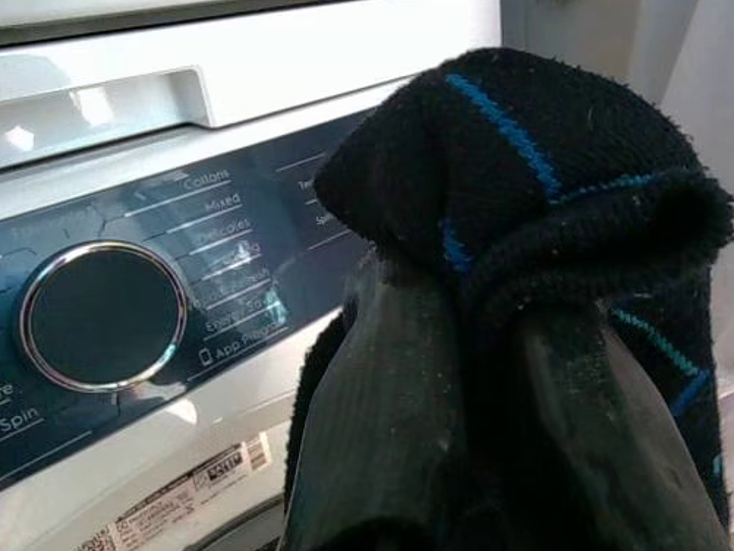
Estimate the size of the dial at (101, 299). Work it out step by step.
Real size ≈ 5.5 cm
Endpoints: (101, 241), (101, 392)
Apparent size = 392 − 241 = 151 px
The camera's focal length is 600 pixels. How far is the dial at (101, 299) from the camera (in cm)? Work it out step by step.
Depth = focal length × real size / apparent size = 600 × 5.5 / 151 = 21.9 cm
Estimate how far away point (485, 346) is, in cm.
6.6
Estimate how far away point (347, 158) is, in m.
0.094
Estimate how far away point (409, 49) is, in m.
0.319
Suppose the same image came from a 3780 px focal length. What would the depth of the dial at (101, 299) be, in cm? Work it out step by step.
Depth = focal length × real size / apparent size = 3780 × 5.5 / 151 = 137.7 cm
